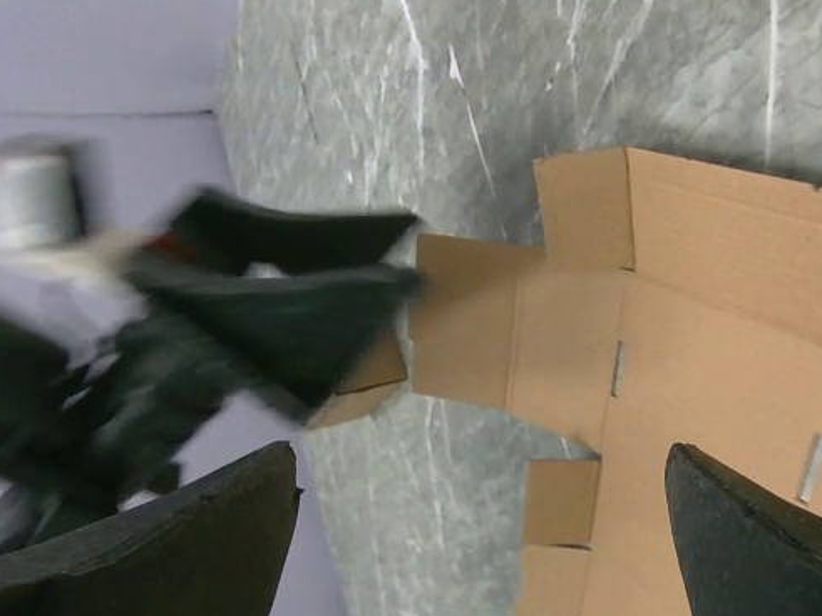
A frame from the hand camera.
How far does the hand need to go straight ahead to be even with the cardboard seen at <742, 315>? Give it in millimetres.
109 millimetres.
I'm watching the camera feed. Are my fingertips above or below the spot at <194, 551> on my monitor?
Above.
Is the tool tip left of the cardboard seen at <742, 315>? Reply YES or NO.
YES
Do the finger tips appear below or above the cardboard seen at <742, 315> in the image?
Below.
